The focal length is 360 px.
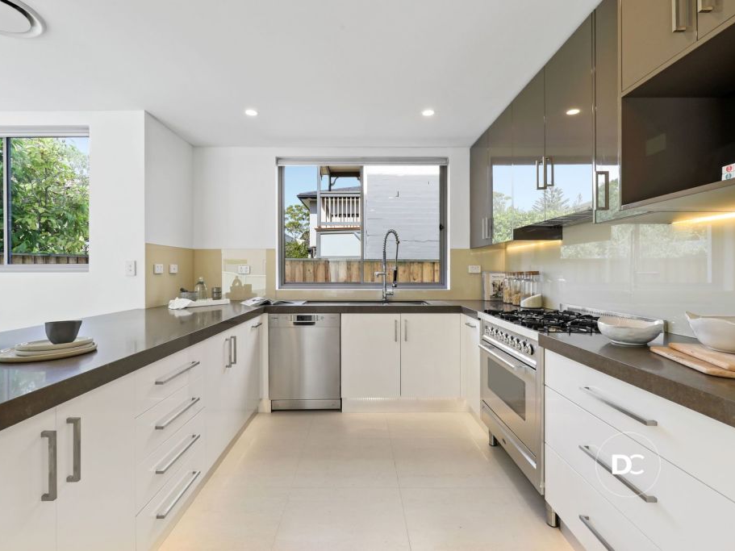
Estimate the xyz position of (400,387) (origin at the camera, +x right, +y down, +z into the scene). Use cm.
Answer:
(27, 95, 305)

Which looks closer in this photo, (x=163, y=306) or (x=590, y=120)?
(x=590, y=120)

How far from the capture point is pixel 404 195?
145 inches

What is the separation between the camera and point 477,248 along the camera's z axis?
3446mm

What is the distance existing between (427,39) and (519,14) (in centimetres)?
44

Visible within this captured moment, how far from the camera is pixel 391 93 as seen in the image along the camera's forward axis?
245 centimetres

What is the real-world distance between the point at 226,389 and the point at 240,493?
594 millimetres

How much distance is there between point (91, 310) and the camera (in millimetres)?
2715

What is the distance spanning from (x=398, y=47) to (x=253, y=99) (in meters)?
1.13

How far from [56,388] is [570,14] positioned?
8.20 feet

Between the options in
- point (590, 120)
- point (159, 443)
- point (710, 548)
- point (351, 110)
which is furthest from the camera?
point (351, 110)

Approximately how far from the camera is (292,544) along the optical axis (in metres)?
1.58

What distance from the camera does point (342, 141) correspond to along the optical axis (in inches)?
132

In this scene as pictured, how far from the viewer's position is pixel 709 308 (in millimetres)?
1544

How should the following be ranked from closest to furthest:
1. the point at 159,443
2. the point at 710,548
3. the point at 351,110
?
the point at 710,548 < the point at 159,443 < the point at 351,110

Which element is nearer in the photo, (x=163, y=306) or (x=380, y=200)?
(x=163, y=306)

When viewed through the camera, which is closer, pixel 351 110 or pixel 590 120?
pixel 590 120

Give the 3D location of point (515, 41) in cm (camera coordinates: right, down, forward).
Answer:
(78, -124, 194)

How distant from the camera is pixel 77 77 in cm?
218

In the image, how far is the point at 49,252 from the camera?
2.77 meters

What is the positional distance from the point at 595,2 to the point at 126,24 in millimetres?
2216

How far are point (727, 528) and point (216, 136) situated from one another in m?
3.70

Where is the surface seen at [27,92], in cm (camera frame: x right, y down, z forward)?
(-236, -126, 236)
